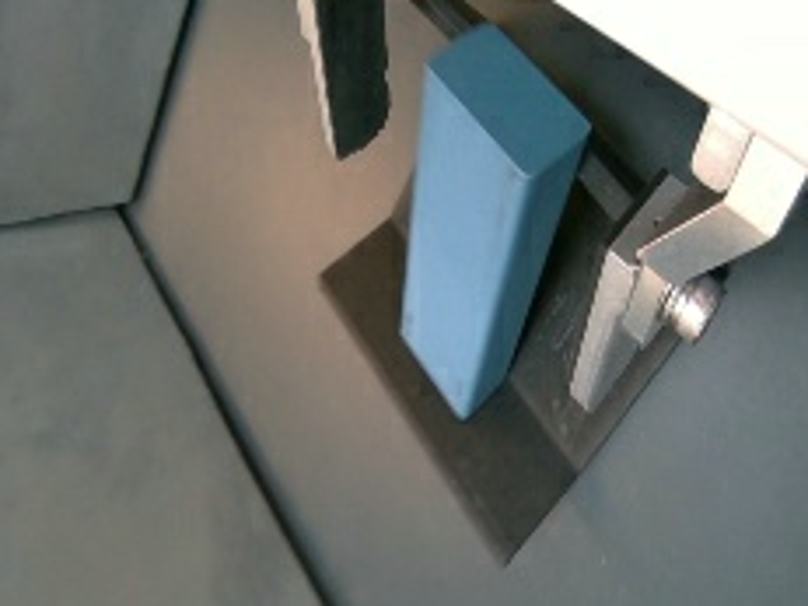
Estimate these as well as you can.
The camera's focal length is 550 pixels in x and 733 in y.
<question>The block seen at <501, 148> less wide than 6.5 cm?</question>
<answer>Yes.</answer>
<question>From the camera, how far is the block seen at <501, 148>?</question>
<answer>13.5 cm.</answer>
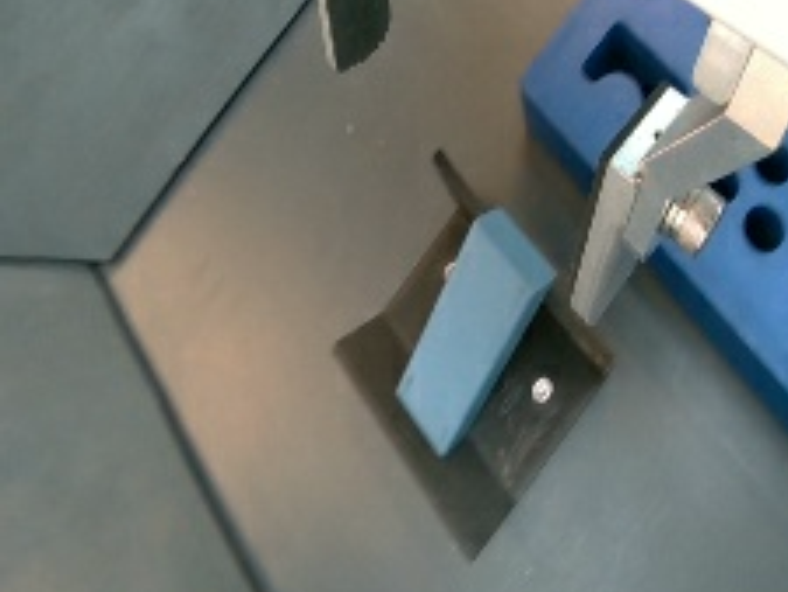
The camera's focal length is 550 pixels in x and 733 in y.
<question>From the camera, how far is the block seen at <495, 285>?</question>
<answer>26.2 cm.</answer>
